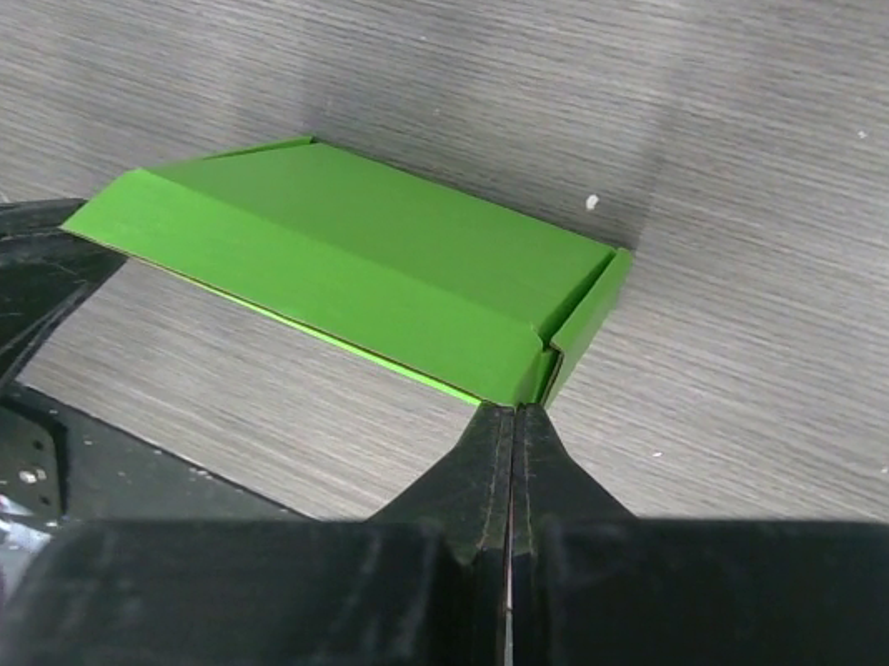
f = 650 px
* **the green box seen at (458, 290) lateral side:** left
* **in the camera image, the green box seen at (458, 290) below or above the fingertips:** above
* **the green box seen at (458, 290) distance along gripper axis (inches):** 1
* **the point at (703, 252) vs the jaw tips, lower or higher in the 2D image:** higher
